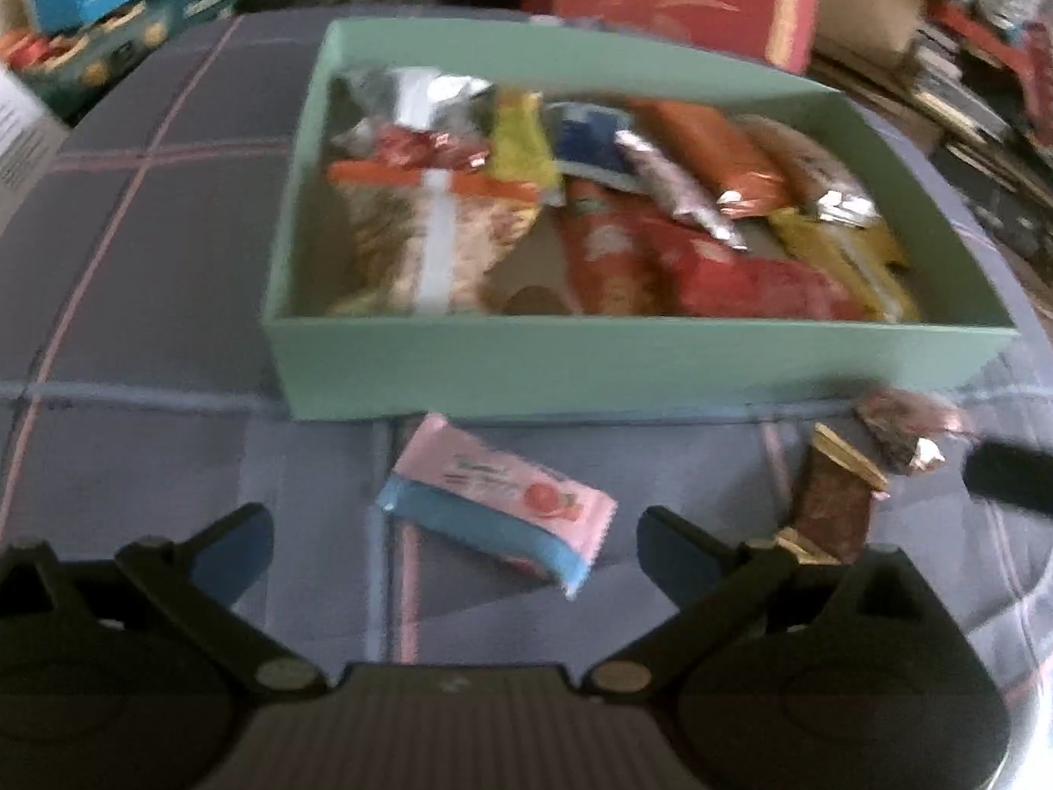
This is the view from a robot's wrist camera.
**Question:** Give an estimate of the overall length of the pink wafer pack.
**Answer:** 7.5 cm

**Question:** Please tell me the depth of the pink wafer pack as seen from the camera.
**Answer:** 17.9 cm

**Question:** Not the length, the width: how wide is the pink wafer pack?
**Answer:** 3.4 cm

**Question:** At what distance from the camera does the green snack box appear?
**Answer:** 19.1 cm

